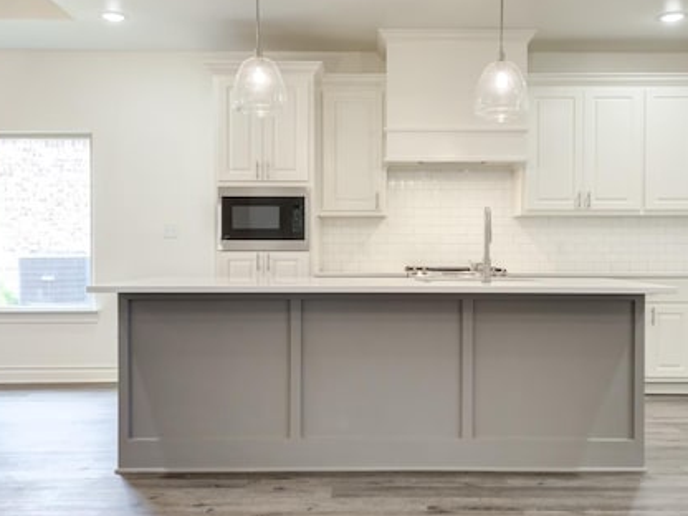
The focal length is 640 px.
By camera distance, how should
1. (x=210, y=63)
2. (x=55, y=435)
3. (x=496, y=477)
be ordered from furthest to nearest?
1. (x=210, y=63)
2. (x=55, y=435)
3. (x=496, y=477)

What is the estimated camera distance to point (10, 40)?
16.6ft

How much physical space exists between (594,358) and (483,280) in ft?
2.17

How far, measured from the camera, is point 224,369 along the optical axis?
3.21 m

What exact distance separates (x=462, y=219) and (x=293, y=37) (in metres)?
1.97

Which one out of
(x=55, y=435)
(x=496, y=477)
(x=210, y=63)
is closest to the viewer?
(x=496, y=477)

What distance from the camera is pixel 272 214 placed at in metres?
4.78

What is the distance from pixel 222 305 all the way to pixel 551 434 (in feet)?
5.77

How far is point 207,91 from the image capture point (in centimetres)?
533

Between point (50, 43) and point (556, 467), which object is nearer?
point (556, 467)

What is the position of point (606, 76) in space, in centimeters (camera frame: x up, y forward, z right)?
(142, 484, 205)

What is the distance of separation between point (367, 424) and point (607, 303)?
134cm

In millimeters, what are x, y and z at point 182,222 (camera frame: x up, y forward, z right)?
(298, 5353, -1335)

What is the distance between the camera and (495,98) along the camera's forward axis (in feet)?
10.4

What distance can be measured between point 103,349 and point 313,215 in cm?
214

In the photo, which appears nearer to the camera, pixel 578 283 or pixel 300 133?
pixel 578 283

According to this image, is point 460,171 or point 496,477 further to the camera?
point 460,171

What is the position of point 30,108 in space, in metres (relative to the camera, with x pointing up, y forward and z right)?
(1.24, 5.36, -2.58)

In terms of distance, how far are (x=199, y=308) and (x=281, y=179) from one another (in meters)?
1.79

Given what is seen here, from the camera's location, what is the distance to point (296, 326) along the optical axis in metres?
3.17

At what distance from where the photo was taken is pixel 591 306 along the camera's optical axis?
311cm

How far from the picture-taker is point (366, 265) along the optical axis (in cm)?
527

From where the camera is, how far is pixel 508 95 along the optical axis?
3156mm
